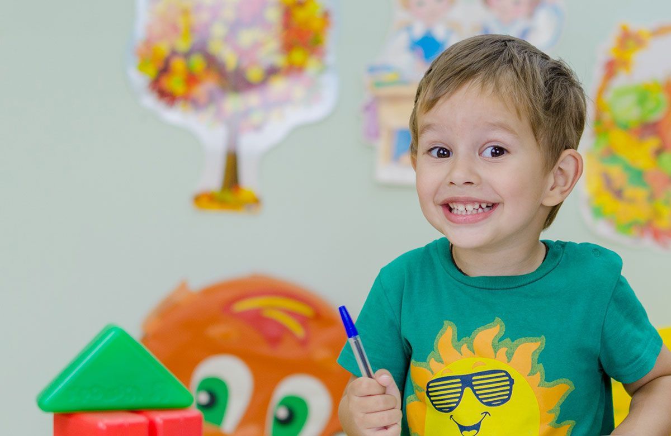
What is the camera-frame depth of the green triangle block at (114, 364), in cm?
105.9
